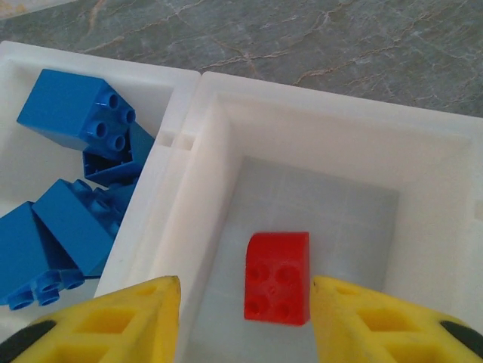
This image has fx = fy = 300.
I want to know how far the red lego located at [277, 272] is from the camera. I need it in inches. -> About 6.0 inches.
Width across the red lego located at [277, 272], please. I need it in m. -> Close to 0.033 meters.
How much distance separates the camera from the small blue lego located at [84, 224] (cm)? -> Maybe 13.5 centimeters.
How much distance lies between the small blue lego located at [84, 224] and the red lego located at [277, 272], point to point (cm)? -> They're about 9.6 centimeters apart.
